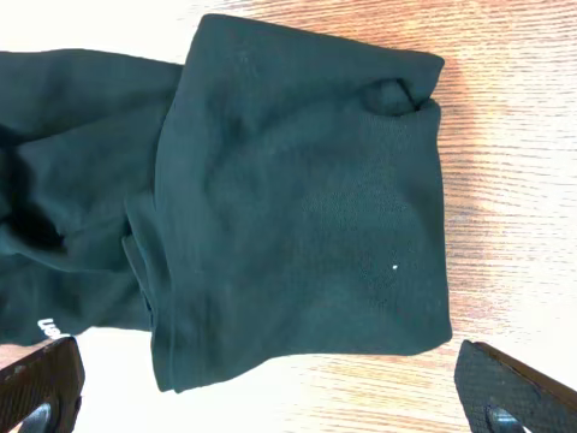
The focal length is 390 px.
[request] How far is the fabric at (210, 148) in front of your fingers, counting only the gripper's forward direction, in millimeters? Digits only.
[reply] 117
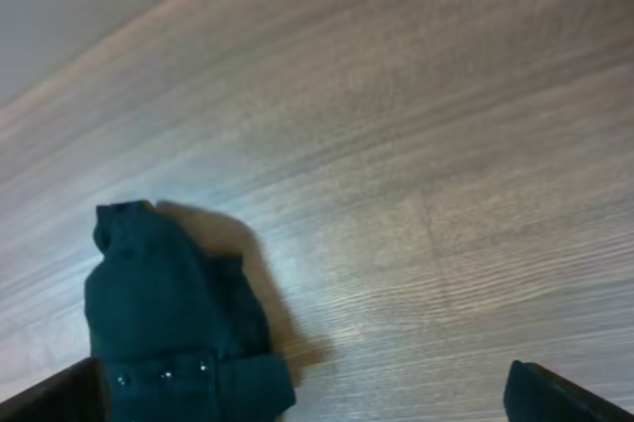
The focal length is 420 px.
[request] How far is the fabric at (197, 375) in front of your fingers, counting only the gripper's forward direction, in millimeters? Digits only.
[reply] 174
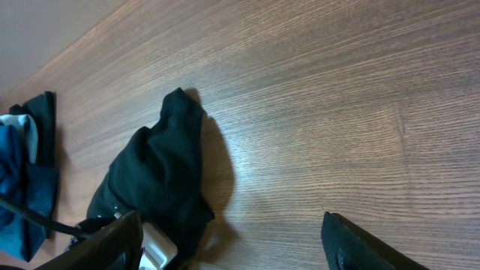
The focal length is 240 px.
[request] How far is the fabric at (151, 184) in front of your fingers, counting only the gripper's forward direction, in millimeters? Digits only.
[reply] 141
